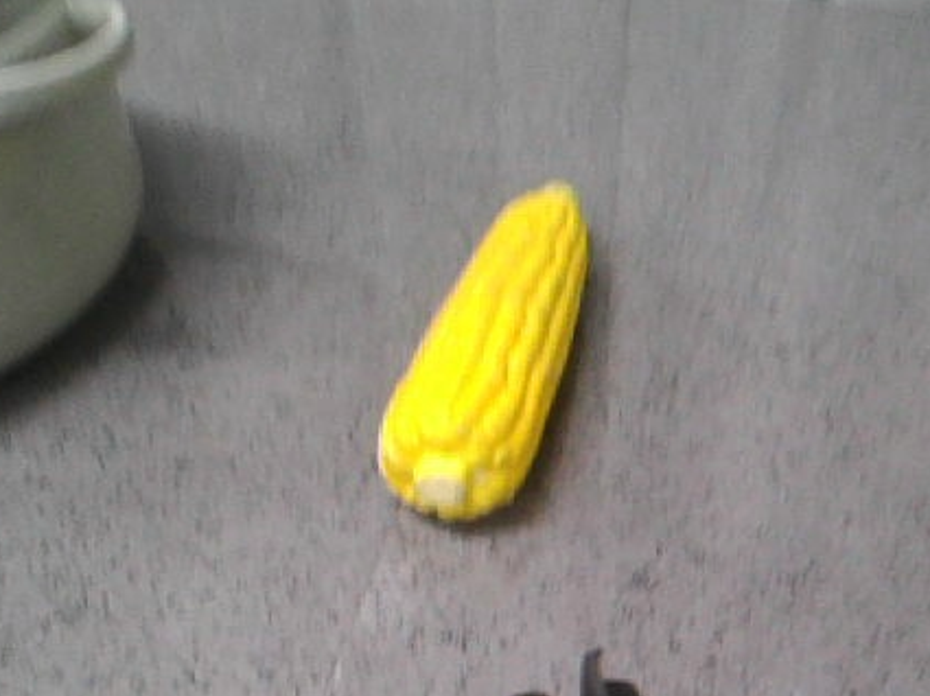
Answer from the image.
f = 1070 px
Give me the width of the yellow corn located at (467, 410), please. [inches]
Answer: Approximately 1.8 in.
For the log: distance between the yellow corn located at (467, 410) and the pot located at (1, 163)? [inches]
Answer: Roughly 6.6 in.
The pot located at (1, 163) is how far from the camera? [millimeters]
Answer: Roughly 343 mm from the viewpoint.
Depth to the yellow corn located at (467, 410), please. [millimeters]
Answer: Roughly 334 mm.
